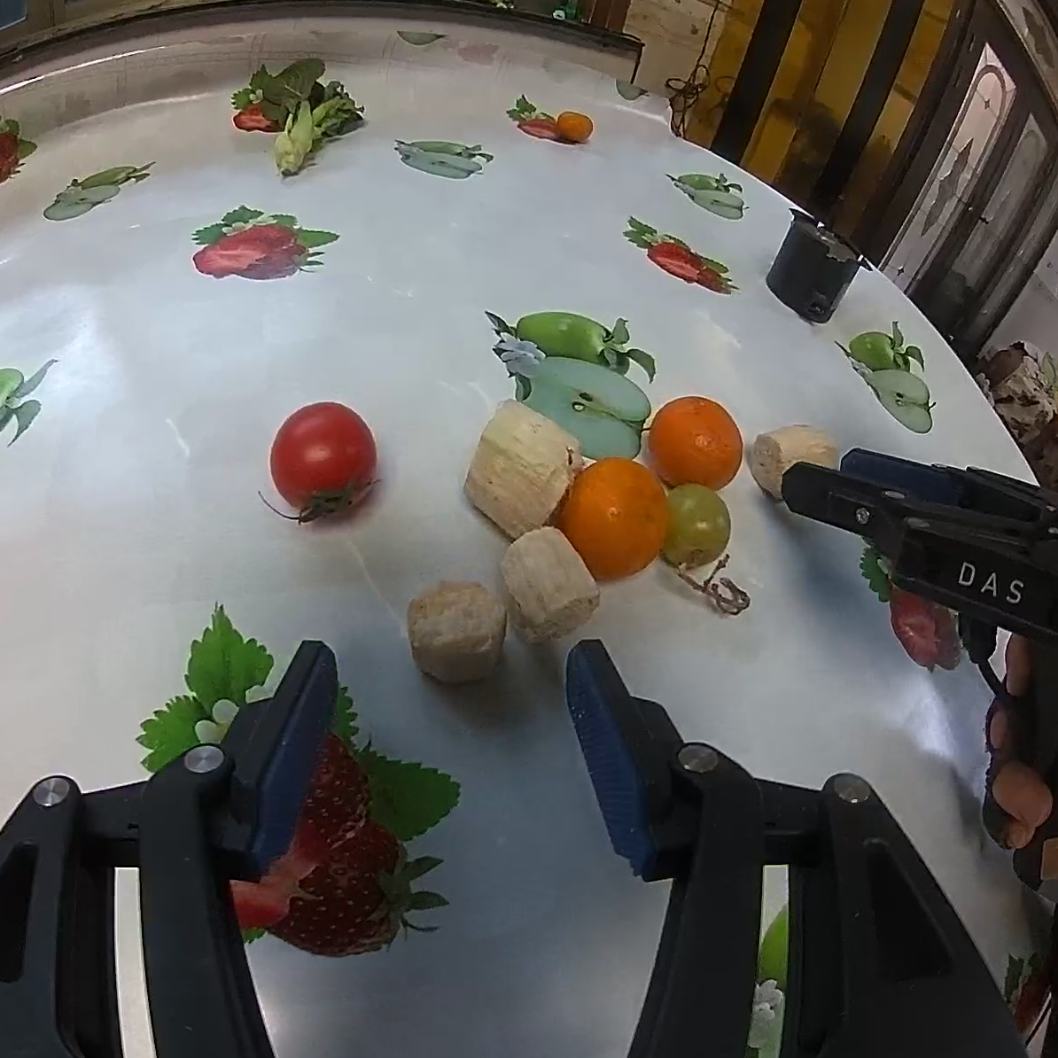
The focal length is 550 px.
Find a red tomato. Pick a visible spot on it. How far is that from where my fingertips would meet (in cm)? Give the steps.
Where the fingertips would meet: pixel (449, 655), depth ~ 13.1 cm
Red tomato: pixel (322, 449), depth ~ 14.5 cm
Ahead = object depth - fingertip depth = 14.5 - 13.1 = 1.4 cm
Right of the fingertips ~ -3.4 cm
Down from the fingertips ~ -5.2 cm
Total distance = sqrt(ahead**2 + right**2 + down**2) = sqrt(1.4**2 + (-3.4)**2 + (-5.2)**2) = 6.4 cm
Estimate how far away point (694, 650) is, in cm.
15.5
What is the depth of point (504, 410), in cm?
15.7
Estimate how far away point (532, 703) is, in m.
0.14
